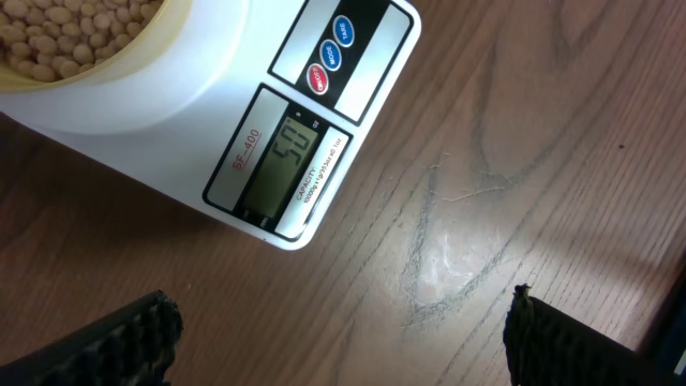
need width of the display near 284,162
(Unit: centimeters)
~2.0 cm.
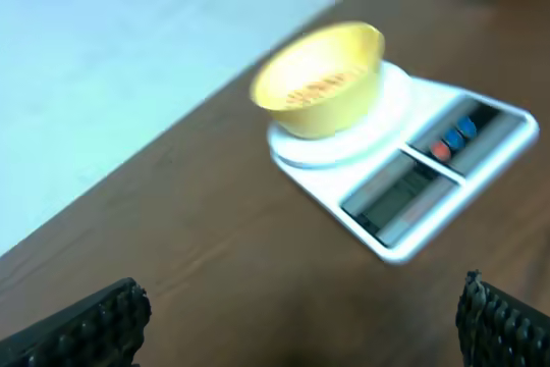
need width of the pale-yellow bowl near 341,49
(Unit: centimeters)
~11.5 cm.
